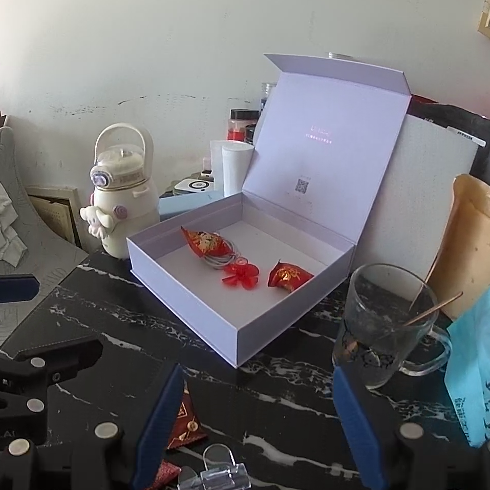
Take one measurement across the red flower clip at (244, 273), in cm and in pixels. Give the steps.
Physical size ≈ 4.9 cm
Edge pixels: (224, 269), (259, 276)
Apparent size = sqrt((259 - 224)^2 + (276 - 269)^2) = 36 px
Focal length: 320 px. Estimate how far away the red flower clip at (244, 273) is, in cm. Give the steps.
Distance = focal length * physical size / apparent size = 320 * 4.9 / 36 = 43.6 cm
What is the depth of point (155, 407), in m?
0.086
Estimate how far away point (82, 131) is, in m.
0.739
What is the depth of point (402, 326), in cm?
23.0
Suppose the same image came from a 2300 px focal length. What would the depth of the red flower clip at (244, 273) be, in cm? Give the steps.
Distance = focal length * physical size / apparent size = 2300 * 4.9 / 36 = 313.1 cm
